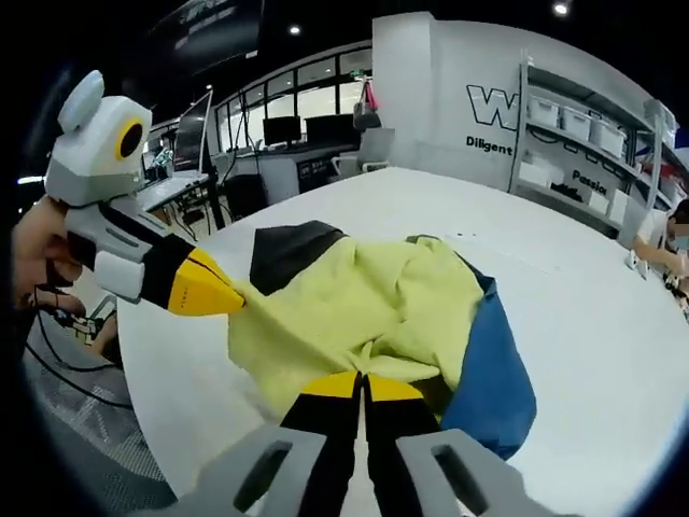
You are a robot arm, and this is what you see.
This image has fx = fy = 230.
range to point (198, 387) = 173 mm
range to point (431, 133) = 2075 mm
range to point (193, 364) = 195 mm
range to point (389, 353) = 200 mm
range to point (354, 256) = 311 mm
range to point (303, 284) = 270 mm
